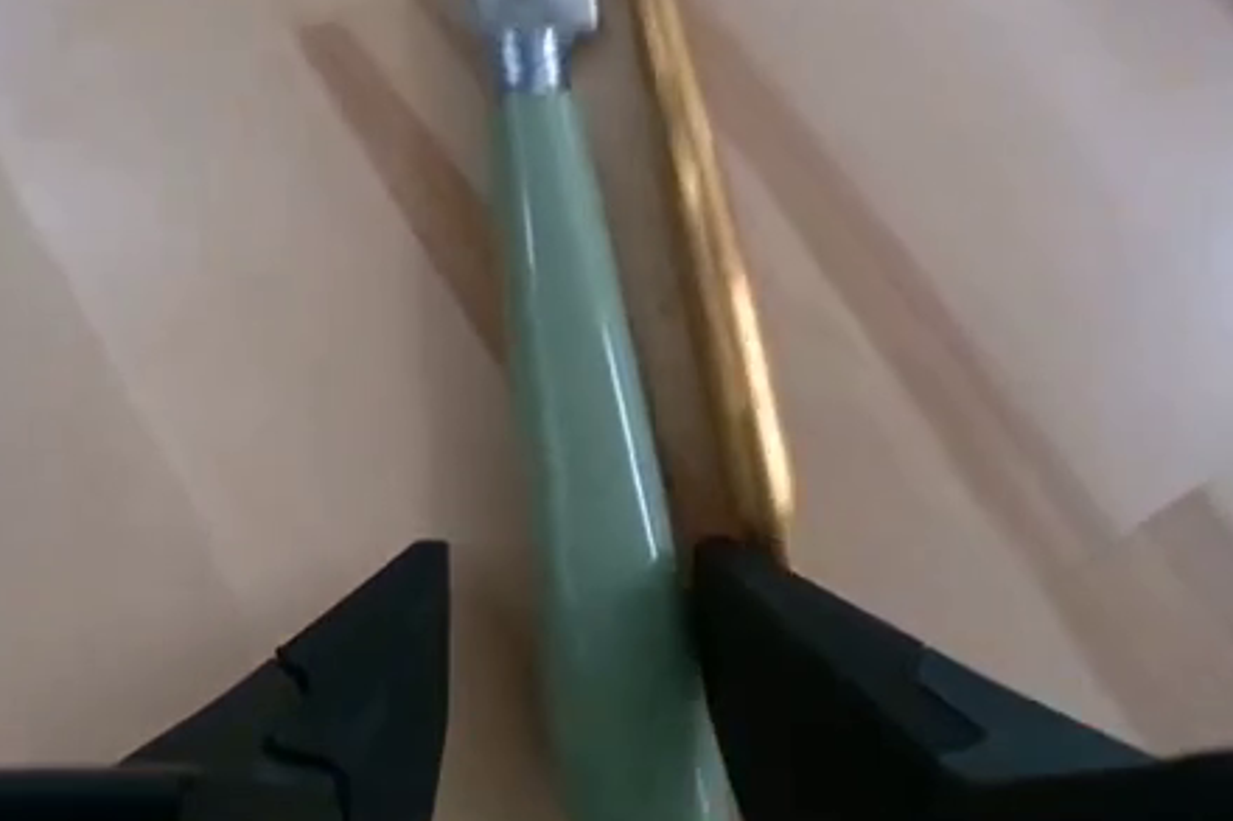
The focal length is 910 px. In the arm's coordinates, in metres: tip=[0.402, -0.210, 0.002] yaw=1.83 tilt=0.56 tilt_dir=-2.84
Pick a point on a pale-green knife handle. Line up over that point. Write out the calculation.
Pale-green knife handle: at (595, 505)
Where the gripper would land: (580, 576)
Error right in the image ≈ 0.001 m
Error up in the image ≈ 0.009 m
Image right, in the arm's axes = (cos(yaw), sin(yaw)) = (cos(1.83), sin(1.83)) = (-0.256, 0.967)
Image up, in the arm's axes = (-sin(yaw), cos(yaw)) = (-0.967, -0.256)
Move = error right · image right + error up · image up = 0.001 · (-0.256, 0.967) + 0.009 · (-0.967, -0.256) = (-0.009, -0.001) m
Goal = tip + move = (0.402, -0.210) + (-0.009, -0.001) = (0.393, -0.211) m
Length of the move = √((-0.009)² + (-0.001)²) = 0.009 m
Lined up to begin with (within 0.02 m)? 0.009 < 0.02, so yes
